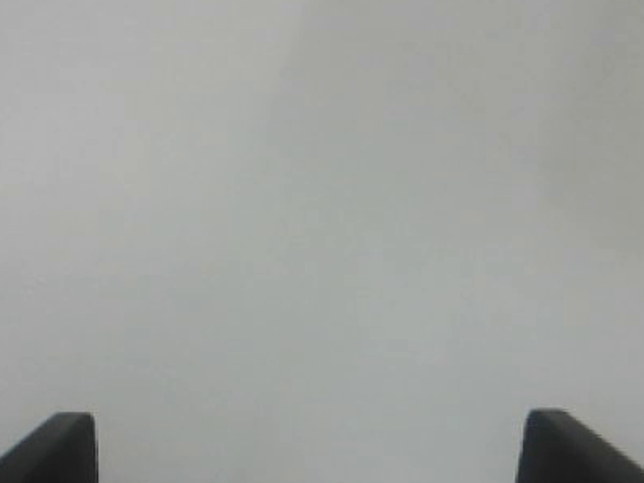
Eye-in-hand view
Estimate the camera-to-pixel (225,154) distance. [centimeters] 42.1 cm.
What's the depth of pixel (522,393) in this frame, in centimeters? 35.3 cm.
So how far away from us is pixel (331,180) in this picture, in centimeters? 41.4 cm.
